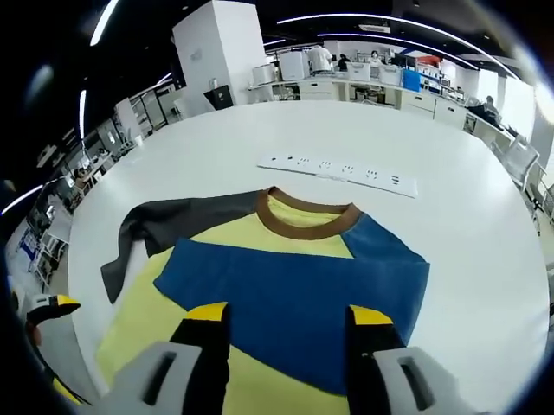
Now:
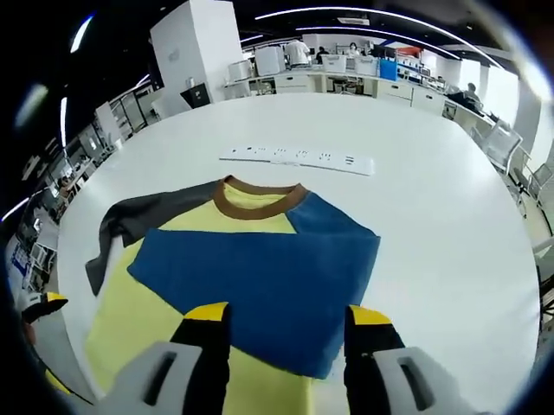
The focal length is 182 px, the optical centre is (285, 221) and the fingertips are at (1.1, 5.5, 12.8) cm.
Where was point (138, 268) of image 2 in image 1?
[165, 282]
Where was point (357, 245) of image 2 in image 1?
[410, 273]
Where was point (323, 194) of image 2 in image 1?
[374, 215]
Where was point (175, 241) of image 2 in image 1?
[212, 257]
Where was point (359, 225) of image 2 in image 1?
[411, 251]
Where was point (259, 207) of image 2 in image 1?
[311, 225]
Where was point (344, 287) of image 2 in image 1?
[396, 314]
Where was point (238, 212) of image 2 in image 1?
[287, 229]
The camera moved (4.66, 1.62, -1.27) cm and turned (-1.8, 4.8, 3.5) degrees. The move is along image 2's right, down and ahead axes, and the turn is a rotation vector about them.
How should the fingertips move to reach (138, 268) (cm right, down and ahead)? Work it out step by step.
In image 1: (165, 282)
Lens distortion: large, but it mostly cancels out here
With the camera's turn undone = (165, 282) rotated by (1.8, -4.8, -3.5) degrees = (147, 287)
Parallax in y = 287 − 268 = 19 px
Pixels from centre = 287 − 221 = 66 px
Depth = (focal length × move down − pixels from centre × move ahead) / parallax = (182 × 1.62 − 66 × (-1.27)) / 19 = (294.84 − (-83.82)) / 19 = 378.66 / 19 = 19.9 cm
Right of the camera ≈ -21.9 cm
Down from the camera ≈ 6.9 cm
From the fingertips = (right, down, depth) − fingertips = (-21.9, 6.9, 19.9) − (1.1, 5.5, 12.8) = (-23.0, 1.4, 7.1) cm
Between the fingers? no
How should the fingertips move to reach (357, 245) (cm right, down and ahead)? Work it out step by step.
In image 1: (410, 273)
Lens distortion: too large to triangulate
Depth by eye ≈ 17.9 cm
Right of the camera ≈ 7.5 cm
Down from the camera ≈ 2.5 cm
From the fingertips = (right, down, depth) − fingertips = (7.5, 2.5, 17.9) − (1.1, 5.5, 12.8) = (6.4, -3.0, 5.1) cm
Between the fingers? no
